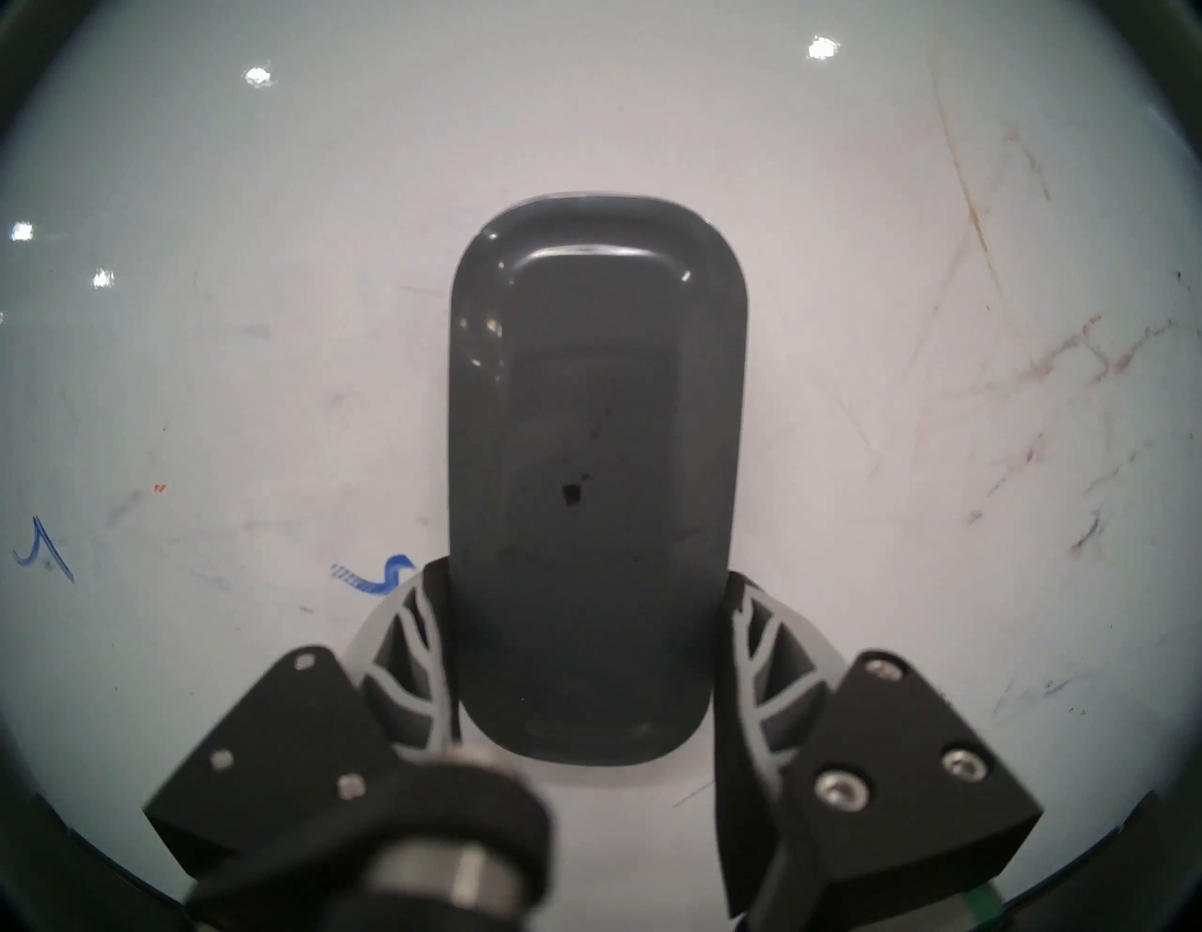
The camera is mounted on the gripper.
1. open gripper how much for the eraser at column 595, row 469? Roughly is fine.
About 6 cm.
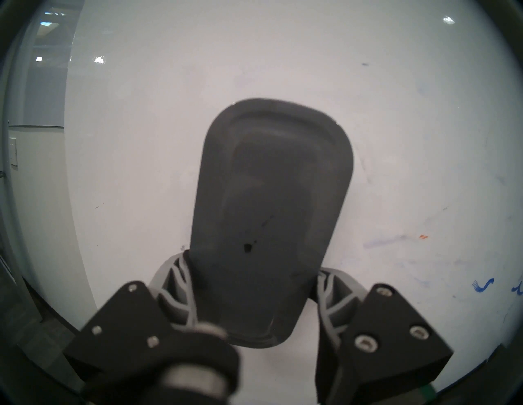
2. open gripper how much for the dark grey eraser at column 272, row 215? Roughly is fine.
About 7 cm.
